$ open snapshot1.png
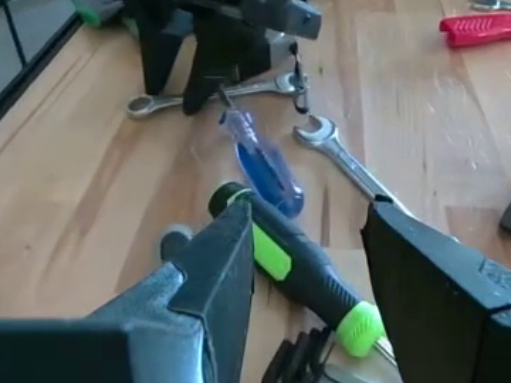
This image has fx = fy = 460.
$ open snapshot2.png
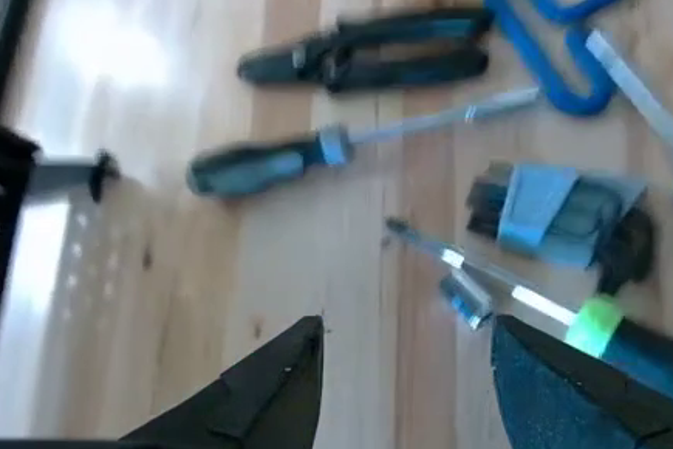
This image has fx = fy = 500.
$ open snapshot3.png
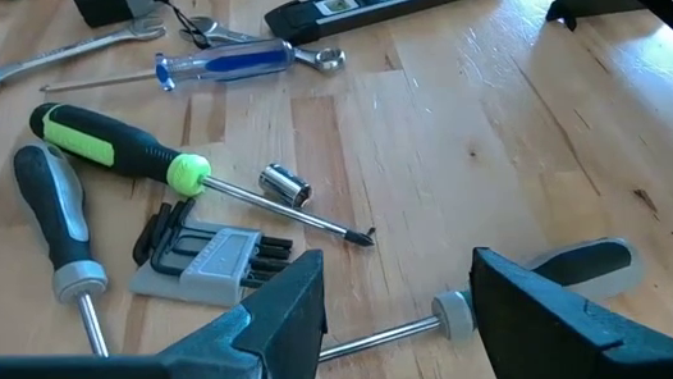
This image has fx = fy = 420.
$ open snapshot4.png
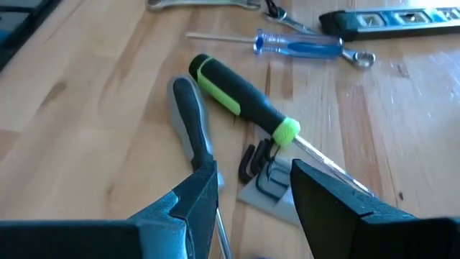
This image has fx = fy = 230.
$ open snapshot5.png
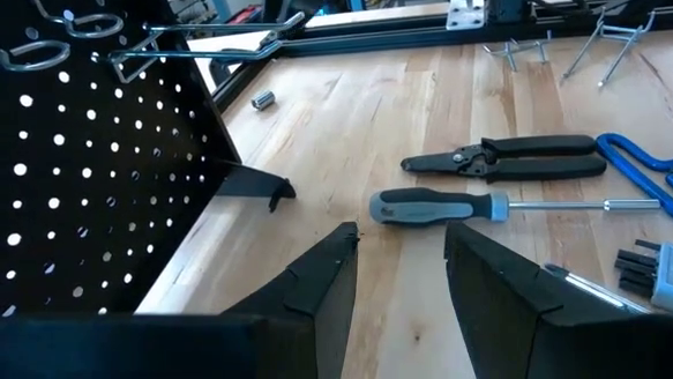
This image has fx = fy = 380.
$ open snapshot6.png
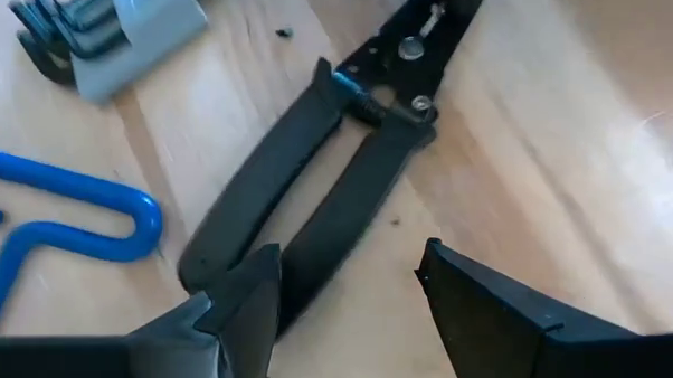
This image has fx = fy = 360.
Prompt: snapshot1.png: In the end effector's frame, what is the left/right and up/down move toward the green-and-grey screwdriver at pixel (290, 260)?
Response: I'd say 1 millimetre to the left and 72 millimetres down.

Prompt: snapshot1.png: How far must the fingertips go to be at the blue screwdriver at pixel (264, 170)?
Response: 168 millimetres from the fingertips.

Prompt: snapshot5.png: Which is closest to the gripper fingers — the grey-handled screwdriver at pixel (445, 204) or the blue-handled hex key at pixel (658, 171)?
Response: The grey-handled screwdriver sits closer.

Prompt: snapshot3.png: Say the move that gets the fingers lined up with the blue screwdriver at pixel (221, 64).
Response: I'd say 110 millimetres to the left and 40 millimetres up.

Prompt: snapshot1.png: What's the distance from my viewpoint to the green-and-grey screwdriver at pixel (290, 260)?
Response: 215 millimetres or so.

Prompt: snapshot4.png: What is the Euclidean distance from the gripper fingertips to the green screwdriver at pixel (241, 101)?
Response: Around 92 millimetres to the green screwdriver at pixel (241, 101).

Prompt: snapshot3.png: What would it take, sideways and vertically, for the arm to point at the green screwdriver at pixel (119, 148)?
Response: Shift it 145 millimetres to the left and 0 millimetres up.

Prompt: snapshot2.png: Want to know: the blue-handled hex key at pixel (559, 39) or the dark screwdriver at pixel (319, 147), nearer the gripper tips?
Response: The nearer one: the dark screwdriver.

